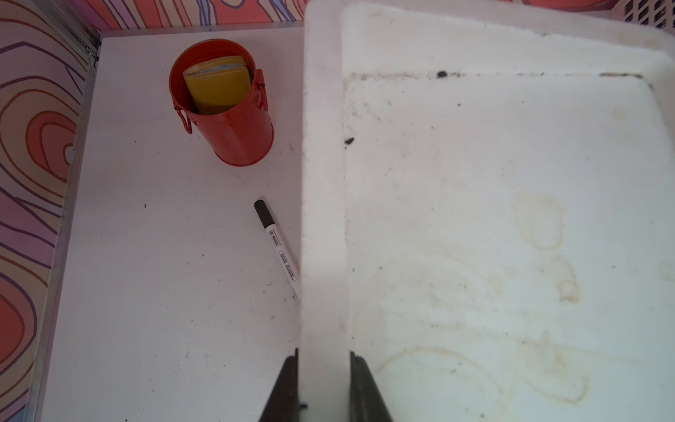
The surface at <550, 203> sits 133 mm from the camera.
How much farther the surface at <603, 8> is than the surface at <366, 31> from the camera: 383 mm.
Looking at the white cabinet at <323, 191> and the surface at <568, 109>, the one further back is the surface at <568, 109>.
In this photo, of the surface at <408, 362> and the surface at <382, 97>, the one closer to the camera is the surface at <408, 362>.
As the crow flies, the surface at <639, 103> to the surface at <550, 203> is 77 mm.
The Euclidean distance from the surface at <382, 97> to the white cabinet at <323, 191> measures 68 mm.
The distance separating the surface at <366, 31> and the surface at <408, 362> is roughly 134 mm.
